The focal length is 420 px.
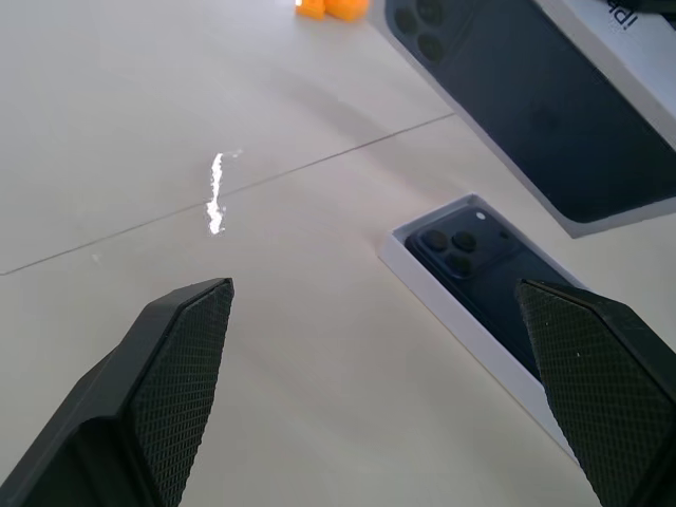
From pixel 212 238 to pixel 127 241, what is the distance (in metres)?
0.042

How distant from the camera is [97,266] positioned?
197 millimetres

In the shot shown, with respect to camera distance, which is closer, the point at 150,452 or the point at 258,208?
the point at 150,452

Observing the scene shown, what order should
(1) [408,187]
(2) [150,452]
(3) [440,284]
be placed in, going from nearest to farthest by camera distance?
(2) [150,452]
(3) [440,284]
(1) [408,187]

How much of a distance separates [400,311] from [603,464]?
0.158 m

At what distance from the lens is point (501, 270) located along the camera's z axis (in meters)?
0.242

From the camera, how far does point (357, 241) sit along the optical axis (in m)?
0.253

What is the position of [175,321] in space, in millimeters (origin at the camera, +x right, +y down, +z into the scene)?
(-28, 11, 72)

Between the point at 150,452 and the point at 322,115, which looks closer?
the point at 150,452

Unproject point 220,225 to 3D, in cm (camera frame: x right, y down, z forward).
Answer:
(-6.6, -1.7, 23.4)

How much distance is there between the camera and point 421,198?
29.6 cm

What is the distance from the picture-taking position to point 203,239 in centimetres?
22.4

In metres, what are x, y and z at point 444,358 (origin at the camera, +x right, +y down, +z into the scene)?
(0.054, 0.053, 0.214)

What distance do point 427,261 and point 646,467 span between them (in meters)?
0.175

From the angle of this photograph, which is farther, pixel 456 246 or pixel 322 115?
pixel 322 115

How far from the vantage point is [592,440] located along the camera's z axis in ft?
0.239

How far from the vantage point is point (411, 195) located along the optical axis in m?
0.295

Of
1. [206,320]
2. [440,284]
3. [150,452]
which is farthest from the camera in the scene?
[440,284]

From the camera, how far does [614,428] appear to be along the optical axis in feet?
0.220

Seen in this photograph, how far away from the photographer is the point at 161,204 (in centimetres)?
23.3

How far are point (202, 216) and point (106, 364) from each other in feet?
0.594
